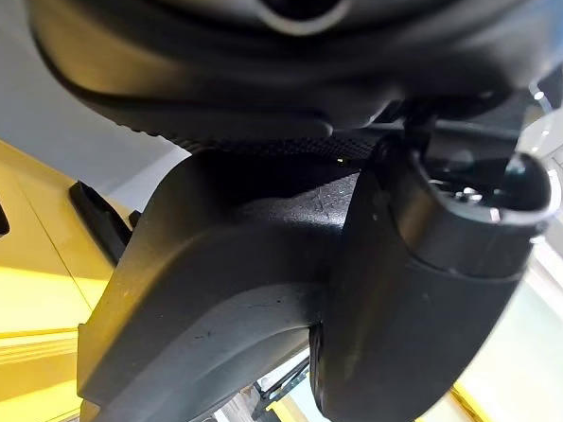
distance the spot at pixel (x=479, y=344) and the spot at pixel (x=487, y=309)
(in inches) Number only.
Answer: 0.5
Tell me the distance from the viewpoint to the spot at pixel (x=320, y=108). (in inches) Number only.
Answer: 2.1
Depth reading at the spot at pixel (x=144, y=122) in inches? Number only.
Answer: 2.5
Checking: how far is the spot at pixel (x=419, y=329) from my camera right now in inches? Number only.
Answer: 2.4
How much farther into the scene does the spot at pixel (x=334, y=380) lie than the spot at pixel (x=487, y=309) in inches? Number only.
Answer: 1.0
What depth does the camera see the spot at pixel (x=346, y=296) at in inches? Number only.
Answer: 2.8
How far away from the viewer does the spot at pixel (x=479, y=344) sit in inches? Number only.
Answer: 2.5
